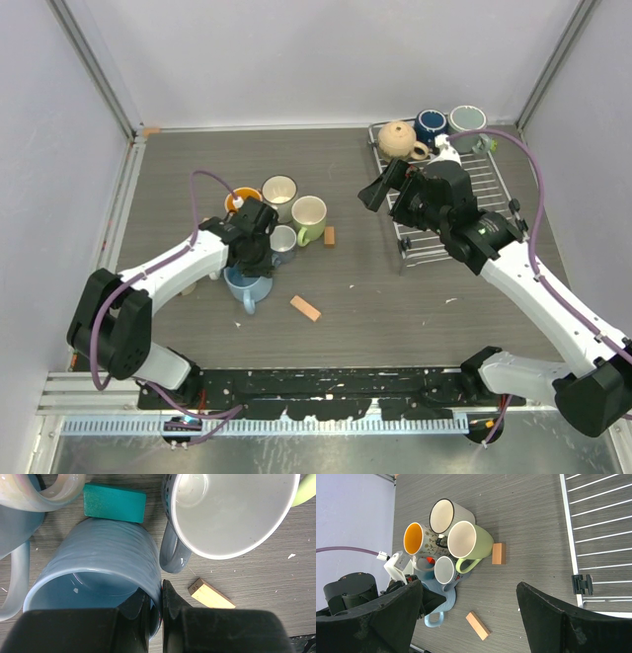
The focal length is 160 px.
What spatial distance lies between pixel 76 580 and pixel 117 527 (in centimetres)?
8.8

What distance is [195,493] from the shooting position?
16.1 centimetres

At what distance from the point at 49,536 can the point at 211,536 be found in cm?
15.5

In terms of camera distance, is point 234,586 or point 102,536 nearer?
point 102,536

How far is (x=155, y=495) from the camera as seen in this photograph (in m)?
0.16

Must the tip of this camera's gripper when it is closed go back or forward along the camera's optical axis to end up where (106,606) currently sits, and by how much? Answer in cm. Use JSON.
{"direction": "forward", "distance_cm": 3.0}

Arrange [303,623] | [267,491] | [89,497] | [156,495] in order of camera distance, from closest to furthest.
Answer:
[267,491], [89,497], [156,495], [303,623]

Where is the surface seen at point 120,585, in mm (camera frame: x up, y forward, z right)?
(-25, 190, -44)

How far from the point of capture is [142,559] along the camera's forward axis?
0.11 metres

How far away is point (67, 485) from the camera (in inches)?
4.02

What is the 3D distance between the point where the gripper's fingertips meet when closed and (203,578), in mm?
93

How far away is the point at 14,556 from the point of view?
13.6 centimetres

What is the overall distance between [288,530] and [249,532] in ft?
0.47

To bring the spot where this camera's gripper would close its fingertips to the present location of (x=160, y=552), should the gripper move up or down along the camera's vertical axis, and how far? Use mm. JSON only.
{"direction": "up", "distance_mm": 28}

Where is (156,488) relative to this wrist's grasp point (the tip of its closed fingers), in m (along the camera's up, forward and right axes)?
(0.092, 0.005, 0.002)

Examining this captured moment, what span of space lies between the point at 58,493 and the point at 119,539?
0.04 m

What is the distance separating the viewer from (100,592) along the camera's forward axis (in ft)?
0.62

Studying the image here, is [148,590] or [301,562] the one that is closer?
[148,590]

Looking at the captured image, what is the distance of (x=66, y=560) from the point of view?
9.1 cm

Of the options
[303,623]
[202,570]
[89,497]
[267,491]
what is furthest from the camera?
[303,623]

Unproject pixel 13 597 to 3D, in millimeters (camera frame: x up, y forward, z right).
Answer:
(-26, 125, -114)

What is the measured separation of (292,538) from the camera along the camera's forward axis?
207 mm

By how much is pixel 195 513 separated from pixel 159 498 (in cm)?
3.9

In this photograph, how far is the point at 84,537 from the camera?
0.11 meters

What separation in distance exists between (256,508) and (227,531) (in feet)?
0.07

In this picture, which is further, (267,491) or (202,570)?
(202,570)

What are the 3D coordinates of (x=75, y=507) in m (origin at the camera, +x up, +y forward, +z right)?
(0.054, 0.152, -0.079)
